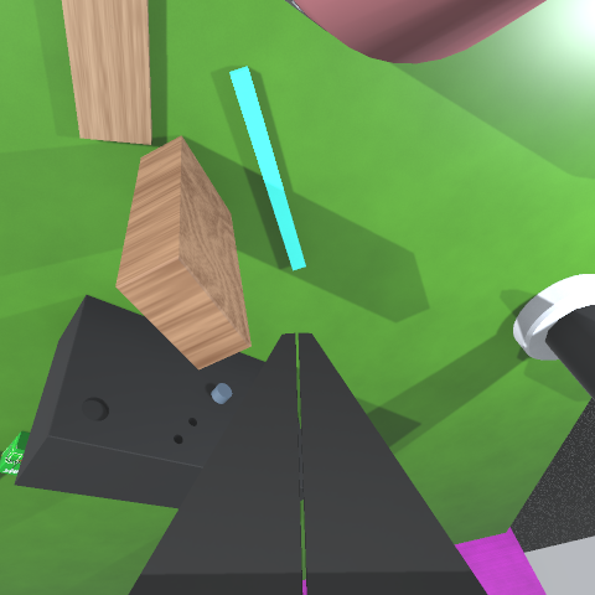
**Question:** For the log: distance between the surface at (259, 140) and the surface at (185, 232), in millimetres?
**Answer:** 97

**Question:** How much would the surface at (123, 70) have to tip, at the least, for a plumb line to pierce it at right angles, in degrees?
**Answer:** 0

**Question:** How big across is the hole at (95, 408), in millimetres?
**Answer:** 15

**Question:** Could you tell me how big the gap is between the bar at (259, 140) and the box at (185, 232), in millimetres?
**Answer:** 26

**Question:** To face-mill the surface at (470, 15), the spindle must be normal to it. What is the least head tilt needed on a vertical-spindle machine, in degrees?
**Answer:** 65

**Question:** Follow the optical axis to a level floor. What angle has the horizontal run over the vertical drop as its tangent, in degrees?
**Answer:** 42

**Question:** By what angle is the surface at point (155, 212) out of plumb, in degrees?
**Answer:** 0

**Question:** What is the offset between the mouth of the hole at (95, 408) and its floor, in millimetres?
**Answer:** 3

